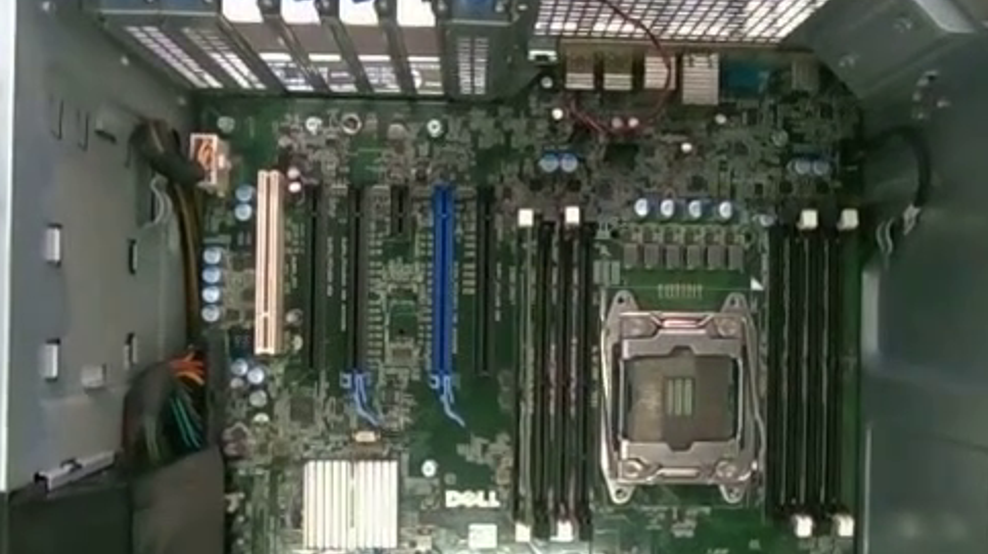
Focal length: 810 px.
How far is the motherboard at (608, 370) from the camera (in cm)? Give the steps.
True size ~ 30.6 cm
Opposite edges: (228, 370), (856, 370)
Size in the image = 856 - 228 = 628 px
Depth = focal length * true size / size in the image = 810 * 30.6 / 628 = 39.5 cm
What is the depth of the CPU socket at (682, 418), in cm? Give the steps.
True size ~ 8.4 cm
Opposite edges: (682, 311), (682, 483)
Size in the image = 483 - 311 = 172 px
Depth = focal length * true size / size in the image = 810 * 8.4 / 172 = 39.6 cm
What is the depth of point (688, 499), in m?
0.40
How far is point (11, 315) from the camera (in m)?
0.24
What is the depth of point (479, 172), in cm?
39.4
